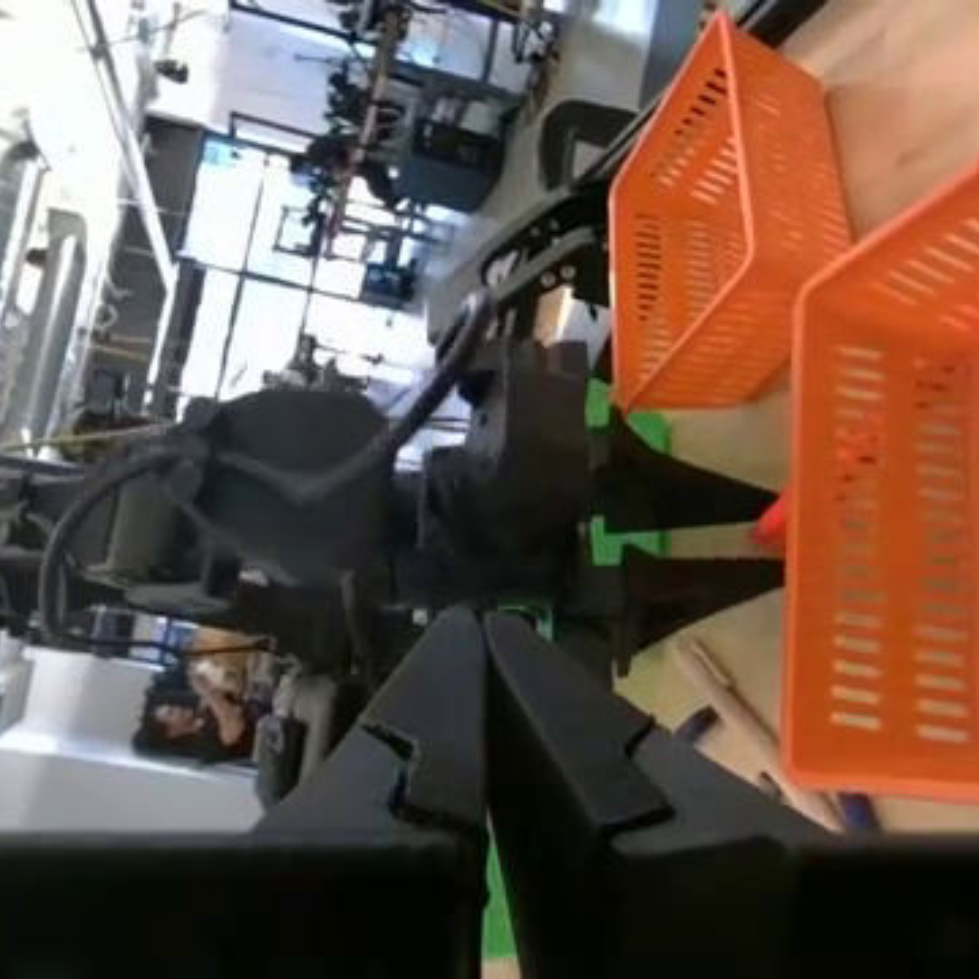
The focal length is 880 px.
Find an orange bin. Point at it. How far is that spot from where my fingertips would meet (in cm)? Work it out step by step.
Where the fingertips would meet: pixel (490, 647), depth: about 10.9 cm
Orange bin: pixel (692, 240), depth: about 45.9 cm
Ahead = object depth - fingertip depth = 45.9 - 10.9 = 35.0 cm
Right of the fingertips: about 14.0 cm
Down from the fingertips: about -15.3 cm
Distance = sqrt(ahead^2 + right^2 + down^2) = sqrt(35.0^2 + 14.0^2 + (-15.3)^2) = 40.7 cm
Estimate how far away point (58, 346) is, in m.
4.06
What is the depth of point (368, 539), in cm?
28.7
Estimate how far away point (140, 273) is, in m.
4.19
